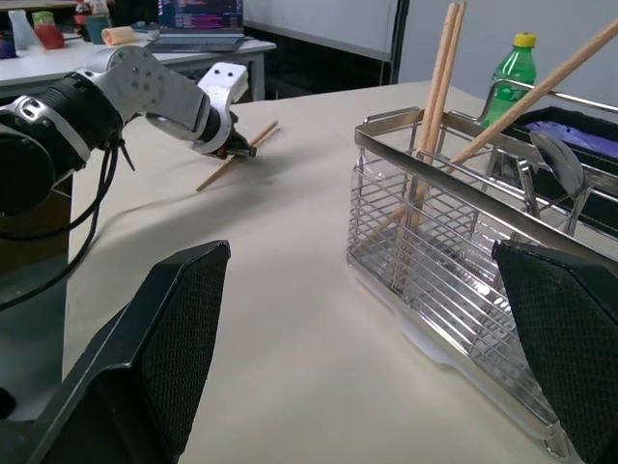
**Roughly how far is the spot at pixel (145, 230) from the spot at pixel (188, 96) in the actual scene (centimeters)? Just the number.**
15.0

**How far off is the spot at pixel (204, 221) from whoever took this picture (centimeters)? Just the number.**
42.9

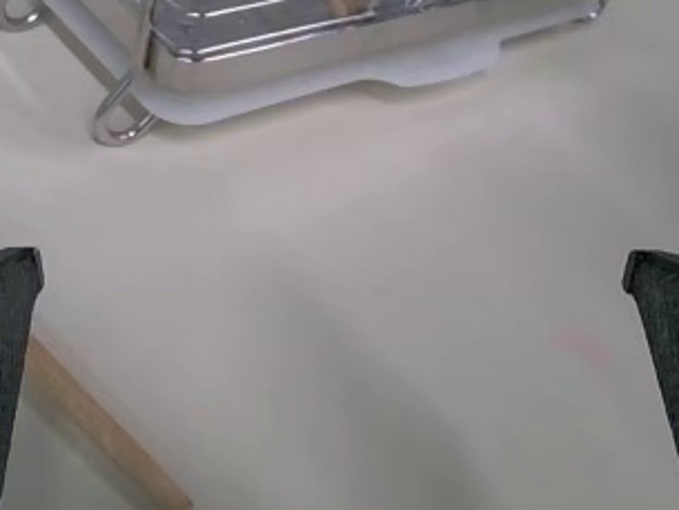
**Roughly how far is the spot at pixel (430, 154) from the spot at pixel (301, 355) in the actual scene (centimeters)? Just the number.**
8.8

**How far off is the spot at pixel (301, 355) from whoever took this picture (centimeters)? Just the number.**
17.5

